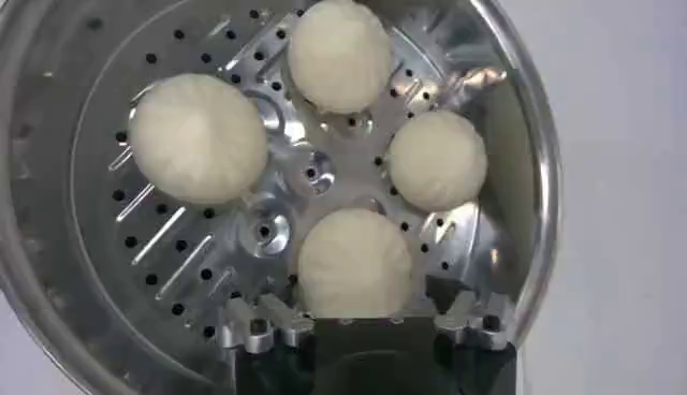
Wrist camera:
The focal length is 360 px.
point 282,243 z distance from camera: 23.8 centimetres.
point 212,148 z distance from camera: 18.4 centimetres.
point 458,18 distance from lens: 24.5 centimetres.
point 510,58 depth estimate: 23.0 centimetres.
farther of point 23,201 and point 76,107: Point 76,107.
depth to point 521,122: 22.9 centimetres.
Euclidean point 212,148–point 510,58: 19.4 centimetres.
